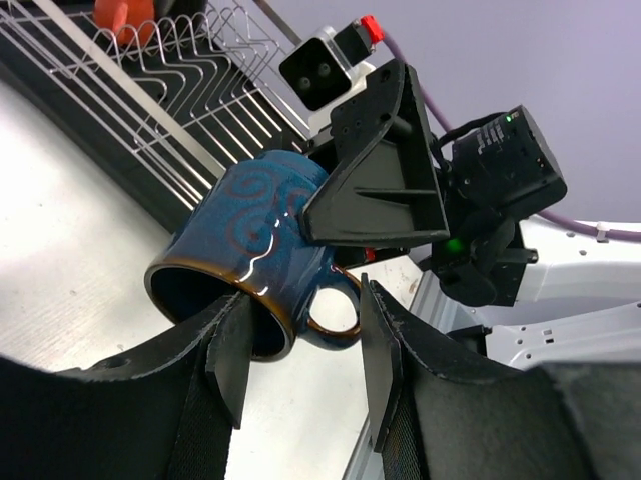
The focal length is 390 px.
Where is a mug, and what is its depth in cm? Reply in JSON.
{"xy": [241, 240], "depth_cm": 13.7}
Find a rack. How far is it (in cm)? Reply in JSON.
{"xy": [176, 107], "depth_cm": 48.8}
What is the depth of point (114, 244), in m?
0.392
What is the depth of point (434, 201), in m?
0.193
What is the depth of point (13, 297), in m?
0.318
